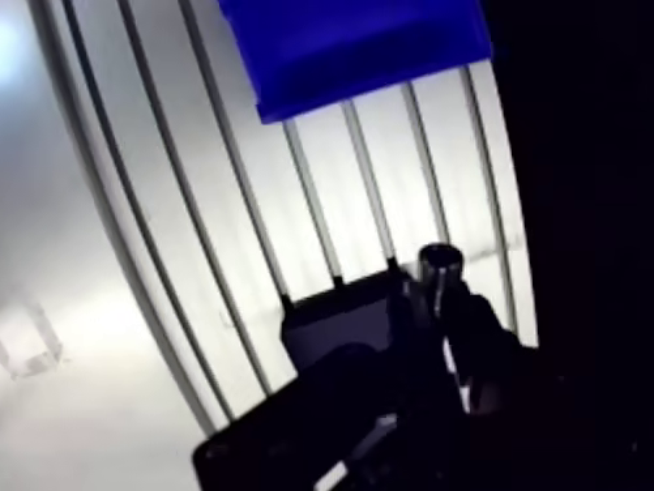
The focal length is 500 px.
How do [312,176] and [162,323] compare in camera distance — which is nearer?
[312,176]

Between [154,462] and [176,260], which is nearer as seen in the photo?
[176,260]

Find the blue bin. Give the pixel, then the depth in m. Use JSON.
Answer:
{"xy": [351, 47], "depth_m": 0.371}

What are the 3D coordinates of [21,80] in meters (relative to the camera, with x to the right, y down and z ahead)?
(-0.268, -0.144, 0.362)

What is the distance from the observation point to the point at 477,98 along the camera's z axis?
0.388 meters

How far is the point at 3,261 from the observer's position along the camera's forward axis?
419 mm

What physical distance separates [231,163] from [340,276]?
0.452ft

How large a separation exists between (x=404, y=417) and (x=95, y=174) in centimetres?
38.8

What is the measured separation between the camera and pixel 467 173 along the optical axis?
0.409 m

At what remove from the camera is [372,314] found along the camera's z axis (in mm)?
446

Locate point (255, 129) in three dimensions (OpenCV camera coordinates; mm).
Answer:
(-58, -93, 396)

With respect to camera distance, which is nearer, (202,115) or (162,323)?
(202,115)

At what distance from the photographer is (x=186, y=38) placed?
36.7 cm

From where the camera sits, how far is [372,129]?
39.7 cm

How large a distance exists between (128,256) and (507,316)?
0.361m

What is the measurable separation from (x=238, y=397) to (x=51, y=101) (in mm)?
333

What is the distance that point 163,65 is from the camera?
0.375 m

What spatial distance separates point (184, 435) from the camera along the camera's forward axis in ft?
1.611
